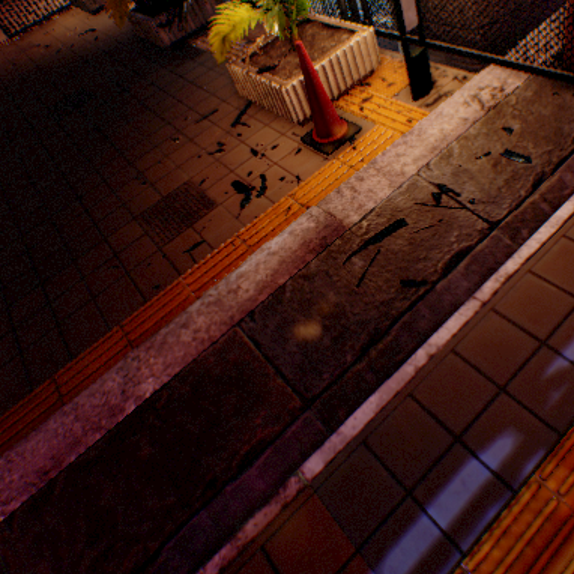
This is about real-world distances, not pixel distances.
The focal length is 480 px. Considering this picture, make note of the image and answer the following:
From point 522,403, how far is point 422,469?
0.59 meters

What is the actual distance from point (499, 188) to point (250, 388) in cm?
207

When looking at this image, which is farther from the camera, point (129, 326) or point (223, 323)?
point (129, 326)

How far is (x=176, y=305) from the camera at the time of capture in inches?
134

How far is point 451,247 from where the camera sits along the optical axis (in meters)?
3.00

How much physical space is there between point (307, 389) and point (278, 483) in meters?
0.48

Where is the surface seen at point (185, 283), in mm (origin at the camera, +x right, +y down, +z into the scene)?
(-710, -51, 3524)

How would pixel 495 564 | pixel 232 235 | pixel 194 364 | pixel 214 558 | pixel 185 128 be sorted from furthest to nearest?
pixel 185 128 > pixel 232 235 > pixel 194 364 > pixel 214 558 > pixel 495 564

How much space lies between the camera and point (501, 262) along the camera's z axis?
2.91 meters

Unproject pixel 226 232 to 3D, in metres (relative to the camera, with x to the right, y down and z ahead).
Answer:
(-0.46, -0.44, 3.71)

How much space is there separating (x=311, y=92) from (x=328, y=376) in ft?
6.91

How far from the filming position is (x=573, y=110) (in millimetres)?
3247

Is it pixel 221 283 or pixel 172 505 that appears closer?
pixel 172 505

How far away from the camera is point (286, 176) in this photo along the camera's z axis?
12.7ft

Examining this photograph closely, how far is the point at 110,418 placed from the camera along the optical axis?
9.83ft

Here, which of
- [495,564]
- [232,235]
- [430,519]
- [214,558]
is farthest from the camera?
[232,235]

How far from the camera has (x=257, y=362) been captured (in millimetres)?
2946

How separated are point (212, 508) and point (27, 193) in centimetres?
404

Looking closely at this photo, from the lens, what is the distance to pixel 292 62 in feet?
13.6

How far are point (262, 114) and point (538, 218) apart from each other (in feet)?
9.09

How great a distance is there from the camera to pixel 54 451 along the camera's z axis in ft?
9.86

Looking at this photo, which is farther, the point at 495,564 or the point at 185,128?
the point at 185,128

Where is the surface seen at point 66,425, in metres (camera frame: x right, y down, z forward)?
(-1.27, 0.78, 3.08)
